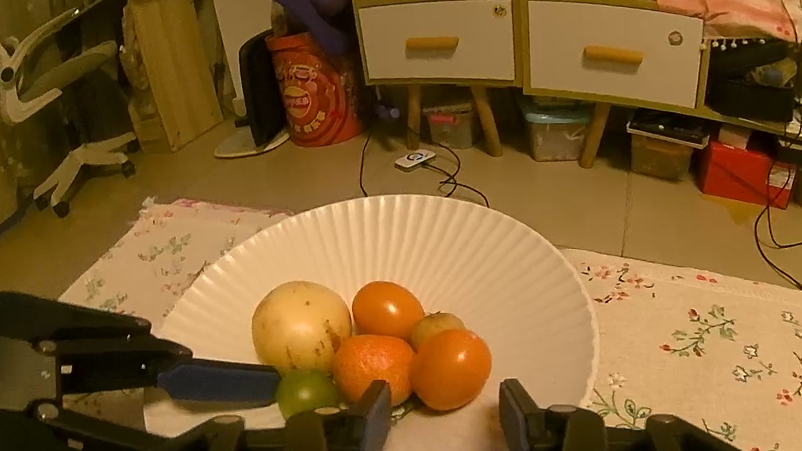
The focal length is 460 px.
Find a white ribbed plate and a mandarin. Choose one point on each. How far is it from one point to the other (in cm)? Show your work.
White ribbed plate: at (449, 241), depth ≈ 25.7 cm
Mandarin: at (372, 366), depth ≈ 18.7 cm
Offset in the image plane ≈ 6.6 cm
Depth offset = 25.7 − 18.7 = 7.0 cm
Distance = √(offset in the image plane² + depth offset²) = √(6.6² + 7.0²) = 9.6 cm
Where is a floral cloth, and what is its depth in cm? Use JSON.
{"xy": [757, 358], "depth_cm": 20.3}
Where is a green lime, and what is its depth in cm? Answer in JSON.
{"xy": [306, 390], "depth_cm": 18.5}
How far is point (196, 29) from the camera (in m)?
1.37
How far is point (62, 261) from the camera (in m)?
1.01
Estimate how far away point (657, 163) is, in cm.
93.7
